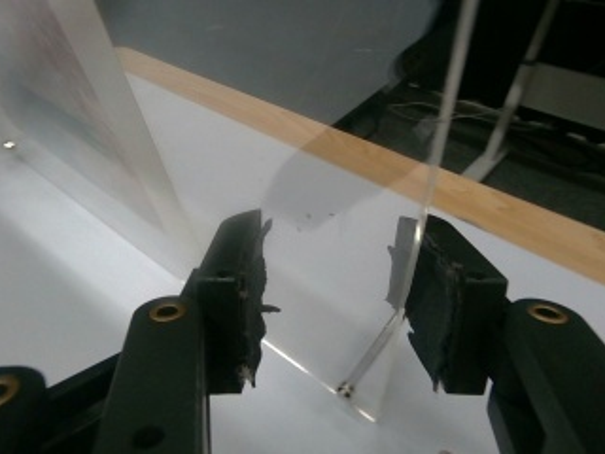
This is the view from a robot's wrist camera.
**Determine whether the spot at pixel (27,297) is positioned farther from the camera than the spot at pixel (250,434).
1) Yes
2) No**
1

**Give the depth of the spot at pixel (44,254) relative to the camera.
1) 243 mm
2) 919 mm
3) 473 mm**
1

**At what distance from the camera does the spot at pixel (490,309) appear?
1) 47 mm
2) 78 mm**
2

**How far is the spot at pixel (587,318) from where the picture was taken?
1) 236 mm
2) 159 mm
3) 107 mm**
1

**is the spot at pixel (345,401) closer than 380 mm to the camera
1) Yes
2) No**
1

**Give me the range from the camera to the spot at pixel (163,269).
1) 696 mm
2) 241 mm
3) 488 mm
4) 343 mm**
2

